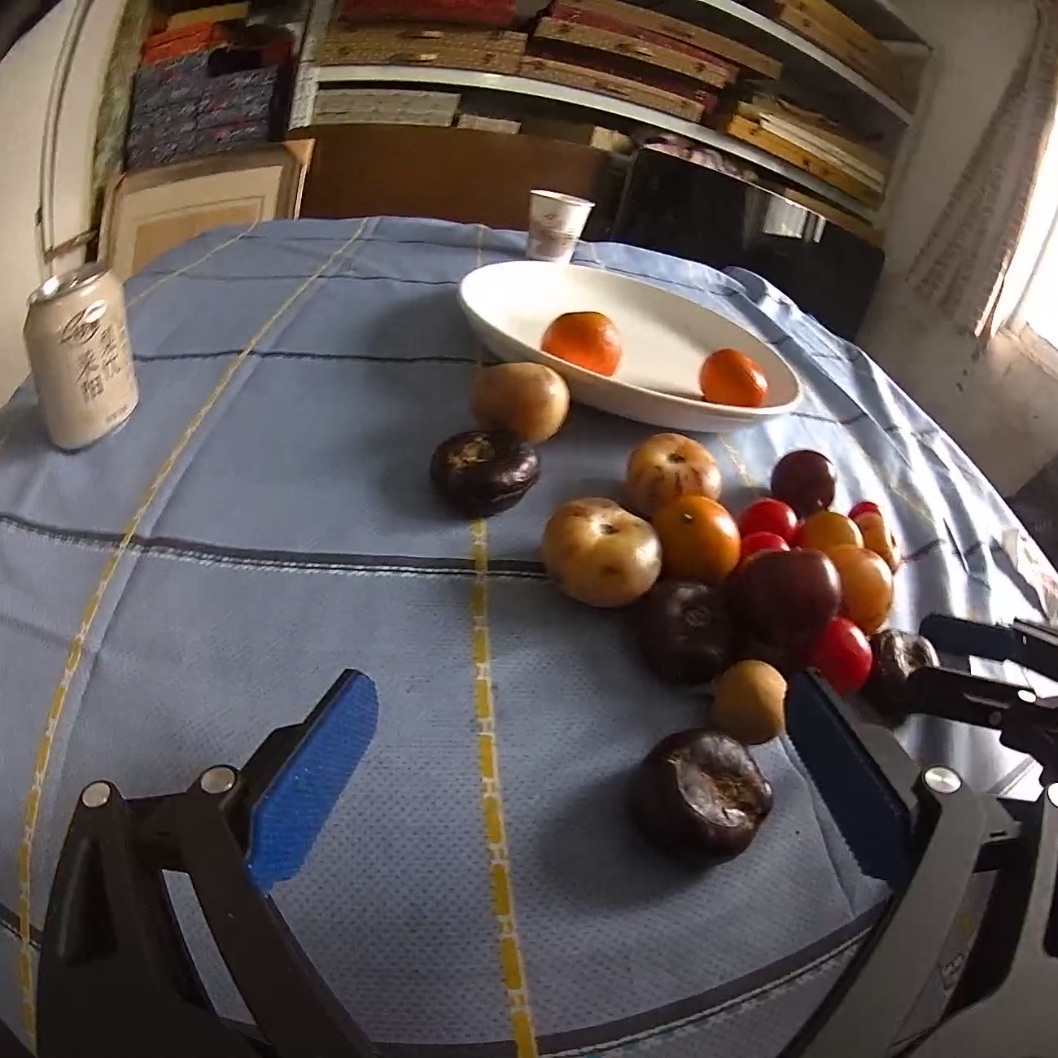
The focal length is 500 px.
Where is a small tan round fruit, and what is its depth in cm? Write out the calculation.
Location: (526, 398)
Endpoints: (474, 385), (566, 412)
Span in the image = √((566 - 474)² + (412 - 385)²) = 96 px
Real span ≈ 4.5 cm
Distance from the camera = focal length · real span / span in the image = 500 · 4.5 / 96 = 23.4 cm
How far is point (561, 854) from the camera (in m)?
0.116
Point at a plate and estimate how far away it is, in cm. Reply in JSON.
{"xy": [512, 303], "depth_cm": 35.8}
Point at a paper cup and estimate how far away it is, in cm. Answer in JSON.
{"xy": [557, 218], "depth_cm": 48.6}
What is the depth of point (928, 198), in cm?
112.7
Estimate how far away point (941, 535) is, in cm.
30.1
